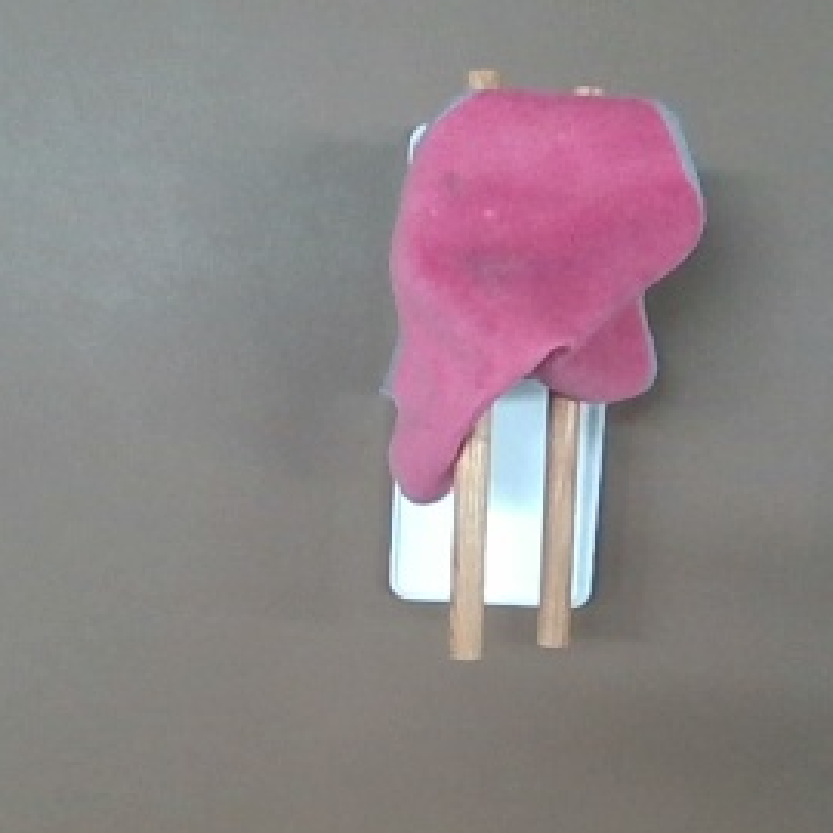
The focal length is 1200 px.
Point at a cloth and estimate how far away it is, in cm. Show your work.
Location: (550, 205)
Opposite edges: (396, 296), (643, 296)
Apparent span = 643 − 396 = 247 px
True span ≈ 9.9 cm
Depth = focal length × true span / apparent span = 1200 × 9.9 / 247 = 48.1 cm
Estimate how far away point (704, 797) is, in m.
0.655
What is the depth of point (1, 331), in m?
0.621
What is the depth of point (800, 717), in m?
0.647
